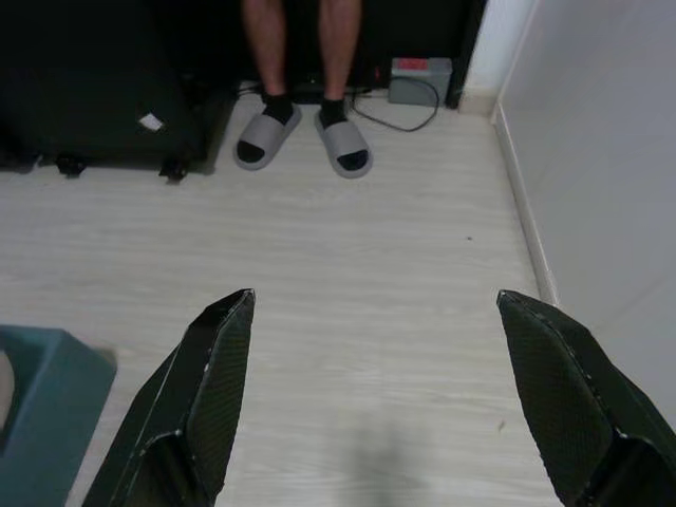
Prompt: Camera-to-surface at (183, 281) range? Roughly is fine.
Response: 92 cm

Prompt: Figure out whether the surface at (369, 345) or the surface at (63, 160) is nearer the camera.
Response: The surface at (369, 345)

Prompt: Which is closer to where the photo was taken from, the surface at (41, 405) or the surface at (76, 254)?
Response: The surface at (41, 405)

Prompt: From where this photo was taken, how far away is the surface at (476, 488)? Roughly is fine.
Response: 69 cm

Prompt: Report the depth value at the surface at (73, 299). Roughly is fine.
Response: 90 cm

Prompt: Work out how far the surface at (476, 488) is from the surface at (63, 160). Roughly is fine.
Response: 114 cm

